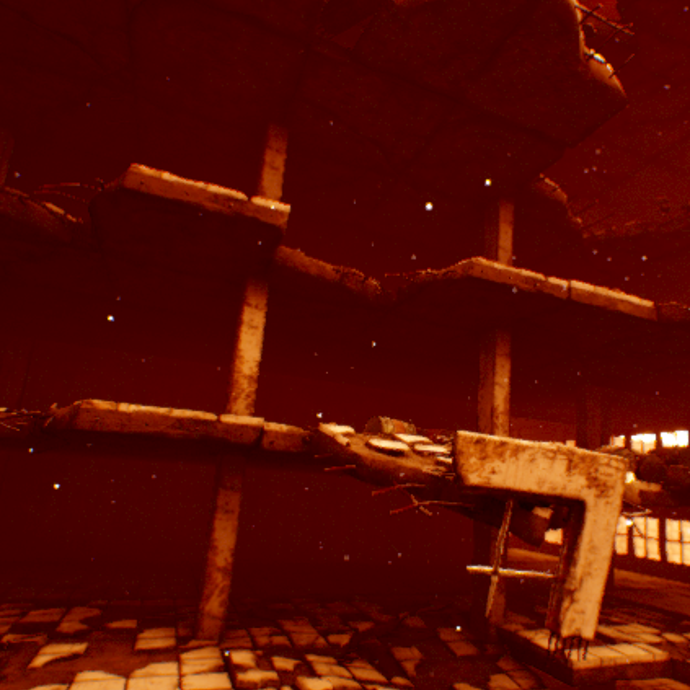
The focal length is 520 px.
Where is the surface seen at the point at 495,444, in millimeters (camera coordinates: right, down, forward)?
(1329, 879, 4398)

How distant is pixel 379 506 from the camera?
16.9 meters

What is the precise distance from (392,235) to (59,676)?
1092 centimetres

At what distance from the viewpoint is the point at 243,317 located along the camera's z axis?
29.8 ft

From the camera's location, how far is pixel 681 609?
10.9 m

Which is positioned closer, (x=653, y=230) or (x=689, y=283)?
(x=653, y=230)

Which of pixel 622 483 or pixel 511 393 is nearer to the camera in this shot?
pixel 622 483

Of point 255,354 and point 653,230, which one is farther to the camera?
point 653,230

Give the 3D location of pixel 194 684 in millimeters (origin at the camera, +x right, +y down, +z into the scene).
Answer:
(-1687, 3910, 6022)

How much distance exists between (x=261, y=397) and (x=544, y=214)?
32.2ft

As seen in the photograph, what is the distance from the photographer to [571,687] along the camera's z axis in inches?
550

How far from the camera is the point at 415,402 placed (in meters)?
18.1

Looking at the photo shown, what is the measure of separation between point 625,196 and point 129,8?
13.9 metres

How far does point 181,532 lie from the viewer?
15.1m

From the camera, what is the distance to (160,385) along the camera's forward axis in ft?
52.1

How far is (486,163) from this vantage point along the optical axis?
10.3 m

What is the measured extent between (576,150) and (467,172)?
17.5 feet

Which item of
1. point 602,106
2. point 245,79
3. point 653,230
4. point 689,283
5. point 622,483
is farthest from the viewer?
point 689,283

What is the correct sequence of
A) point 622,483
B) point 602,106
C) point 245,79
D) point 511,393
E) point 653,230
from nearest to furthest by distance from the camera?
point 622,483 < point 602,106 < point 245,79 < point 653,230 < point 511,393

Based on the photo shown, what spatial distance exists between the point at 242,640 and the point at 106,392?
9582 mm

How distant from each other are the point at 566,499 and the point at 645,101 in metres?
11.7

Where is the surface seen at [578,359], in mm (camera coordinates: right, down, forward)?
(5766, 377, 12210)

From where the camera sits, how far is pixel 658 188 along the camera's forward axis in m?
15.0
